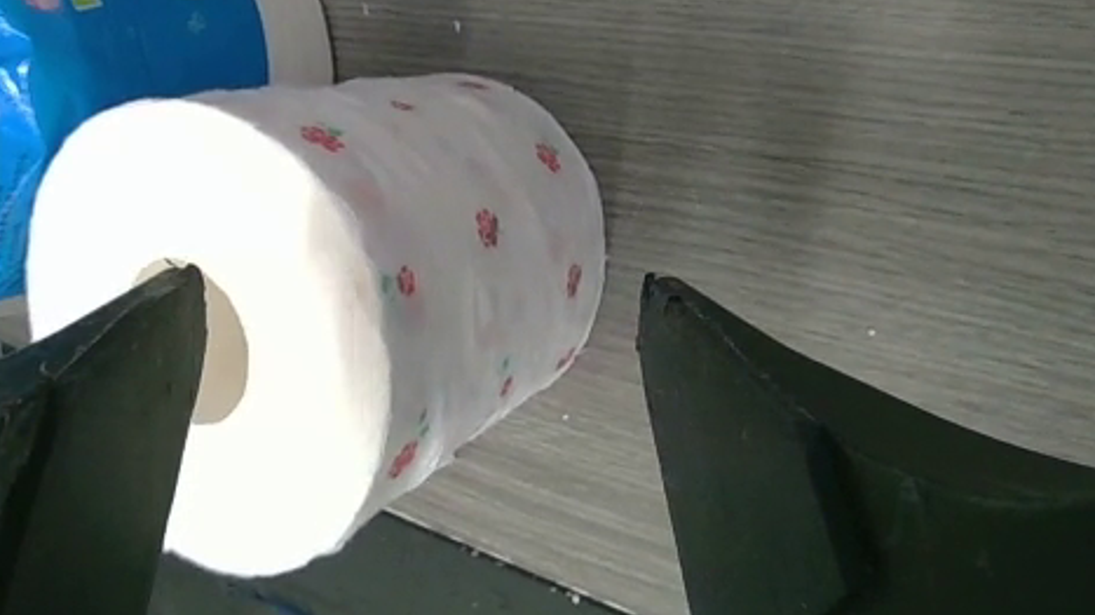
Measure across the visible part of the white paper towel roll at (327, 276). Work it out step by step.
Actual span ≈ 9.3 cm
Edge pixels: (212, 93), (444, 460)
Apparent span = √((444 − 212)² + (460 − 93)²) = 434 px
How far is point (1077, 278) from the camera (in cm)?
20.7
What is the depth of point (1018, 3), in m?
0.20
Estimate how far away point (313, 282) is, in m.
0.18
